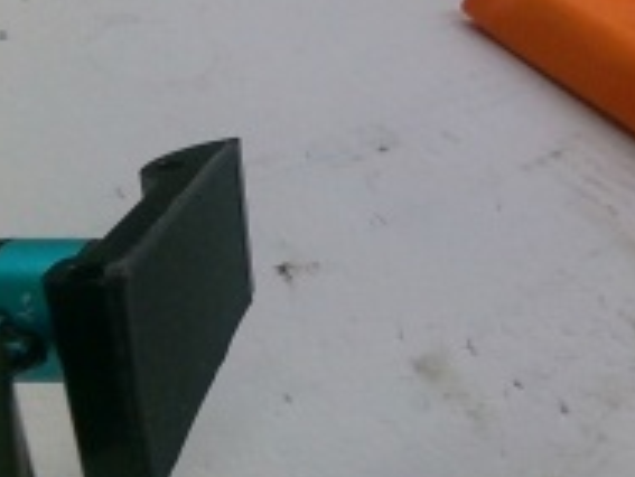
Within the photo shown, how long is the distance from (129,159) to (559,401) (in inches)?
6.05

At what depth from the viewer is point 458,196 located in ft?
0.848

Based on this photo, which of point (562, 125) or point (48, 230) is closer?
point (48, 230)

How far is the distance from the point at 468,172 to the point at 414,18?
128 mm

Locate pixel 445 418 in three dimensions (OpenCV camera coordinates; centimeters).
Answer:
(3.3, 4.6, 19.0)

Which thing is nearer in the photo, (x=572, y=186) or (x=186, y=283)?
(x=186, y=283)

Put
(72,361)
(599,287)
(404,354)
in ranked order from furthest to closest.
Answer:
(599,287)
(404,354)
(72,361)

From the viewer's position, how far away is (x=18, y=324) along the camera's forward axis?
0.083 meters

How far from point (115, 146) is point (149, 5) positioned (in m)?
0.103

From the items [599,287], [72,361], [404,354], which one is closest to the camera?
[72,361]

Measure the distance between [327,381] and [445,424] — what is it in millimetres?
32

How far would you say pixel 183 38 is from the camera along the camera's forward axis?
0.309m

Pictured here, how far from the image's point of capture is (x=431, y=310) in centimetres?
21.7

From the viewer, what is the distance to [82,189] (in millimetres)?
234

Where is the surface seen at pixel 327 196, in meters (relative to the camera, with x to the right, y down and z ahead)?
(0.004, -0.014, 0.248)

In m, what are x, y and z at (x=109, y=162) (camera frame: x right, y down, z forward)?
(-0.065, -0.025, 0.244)

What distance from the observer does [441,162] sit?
27.2 centimetres

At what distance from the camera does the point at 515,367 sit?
0.204m

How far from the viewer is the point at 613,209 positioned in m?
0.267

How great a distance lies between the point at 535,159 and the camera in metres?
0.285

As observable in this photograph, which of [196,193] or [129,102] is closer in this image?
[196,193]

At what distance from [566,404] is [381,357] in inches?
2.08

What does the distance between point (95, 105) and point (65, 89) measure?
0.014m
